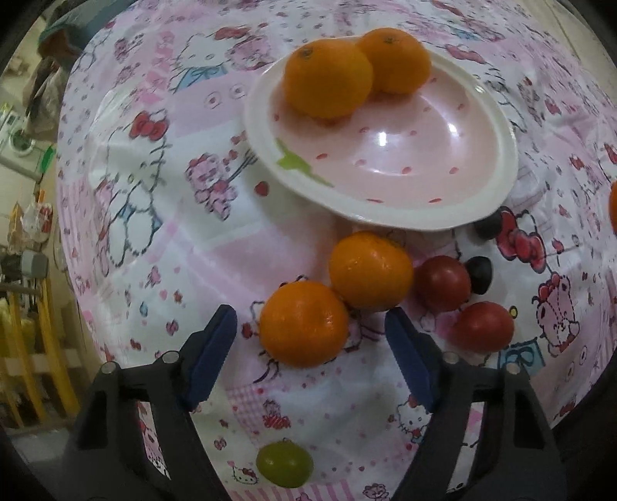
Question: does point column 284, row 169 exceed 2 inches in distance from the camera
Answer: Yes

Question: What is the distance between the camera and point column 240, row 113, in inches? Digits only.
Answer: 6.0

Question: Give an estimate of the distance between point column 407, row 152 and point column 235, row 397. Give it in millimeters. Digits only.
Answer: 188

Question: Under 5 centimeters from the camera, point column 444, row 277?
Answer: No

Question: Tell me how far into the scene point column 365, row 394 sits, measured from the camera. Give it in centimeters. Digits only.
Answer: 11.1

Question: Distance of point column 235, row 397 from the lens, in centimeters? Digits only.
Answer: 11.0

